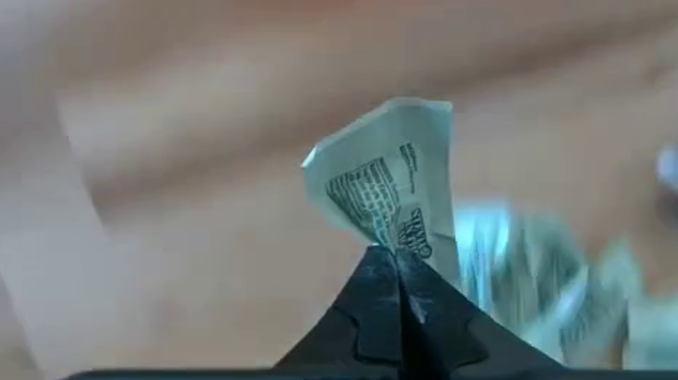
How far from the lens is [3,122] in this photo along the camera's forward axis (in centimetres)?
17.1

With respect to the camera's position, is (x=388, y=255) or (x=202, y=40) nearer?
(x=388, y=255)

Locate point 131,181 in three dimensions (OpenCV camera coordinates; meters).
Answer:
(-0.075, -0.003, 0.174)

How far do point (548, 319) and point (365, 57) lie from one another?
0.119 m

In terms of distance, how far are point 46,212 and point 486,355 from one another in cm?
16.8

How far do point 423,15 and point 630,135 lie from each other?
0.094 metres

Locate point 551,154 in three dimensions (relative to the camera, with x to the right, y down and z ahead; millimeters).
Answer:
(83, -14, 182)

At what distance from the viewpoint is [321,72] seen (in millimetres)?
176

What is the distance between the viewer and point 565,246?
181mm

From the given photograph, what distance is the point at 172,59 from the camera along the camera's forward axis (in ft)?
0.567

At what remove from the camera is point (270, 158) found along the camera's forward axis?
176 mm

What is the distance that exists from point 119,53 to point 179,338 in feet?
0.349

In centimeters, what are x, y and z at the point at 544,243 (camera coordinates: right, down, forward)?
(7.9, 2.1, 18.0)

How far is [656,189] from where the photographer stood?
185 millimetres

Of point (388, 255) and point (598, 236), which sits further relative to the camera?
point (598, 236)

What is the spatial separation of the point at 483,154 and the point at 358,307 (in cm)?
12.2

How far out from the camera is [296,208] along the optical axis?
177 millimetres

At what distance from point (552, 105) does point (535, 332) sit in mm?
87

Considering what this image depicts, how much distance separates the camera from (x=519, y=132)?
18.1cm

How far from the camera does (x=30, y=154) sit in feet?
0.563
